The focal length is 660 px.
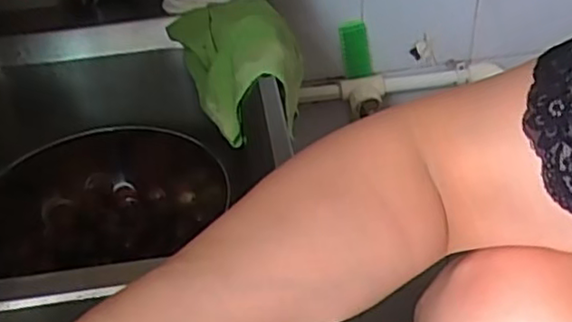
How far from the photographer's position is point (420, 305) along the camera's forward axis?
0.422 metres

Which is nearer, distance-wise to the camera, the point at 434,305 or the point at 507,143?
the point at 507,143

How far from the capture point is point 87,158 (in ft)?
2.415

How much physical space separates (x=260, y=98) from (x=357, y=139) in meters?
0.243

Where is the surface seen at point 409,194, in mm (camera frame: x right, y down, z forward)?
(64, 18, 344)

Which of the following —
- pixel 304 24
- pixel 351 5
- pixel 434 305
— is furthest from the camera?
pixel 351 5

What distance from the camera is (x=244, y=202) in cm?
34.4

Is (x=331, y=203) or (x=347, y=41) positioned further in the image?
(x=347, y=41)

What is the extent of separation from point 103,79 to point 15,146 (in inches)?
4.65

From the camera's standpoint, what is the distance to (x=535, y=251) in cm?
36.3

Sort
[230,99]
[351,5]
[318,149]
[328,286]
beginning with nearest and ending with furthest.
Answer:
[328,286], [318,149], [230,99], [351,5]

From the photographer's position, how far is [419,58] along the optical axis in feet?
2.906

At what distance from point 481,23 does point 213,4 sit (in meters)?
0.351

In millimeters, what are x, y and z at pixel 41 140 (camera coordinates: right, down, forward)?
(-261, -22, 698)

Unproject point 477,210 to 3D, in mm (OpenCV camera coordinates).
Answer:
(100, 26, 346)

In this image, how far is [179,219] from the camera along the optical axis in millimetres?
633

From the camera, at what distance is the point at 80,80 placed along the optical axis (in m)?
0.690

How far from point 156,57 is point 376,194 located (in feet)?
1.317

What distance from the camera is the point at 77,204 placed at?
670mm

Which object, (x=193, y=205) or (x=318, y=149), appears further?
(x=193, y=205)

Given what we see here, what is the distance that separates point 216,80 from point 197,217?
13.9 cm

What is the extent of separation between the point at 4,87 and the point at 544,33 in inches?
26.08

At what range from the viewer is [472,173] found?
342mm
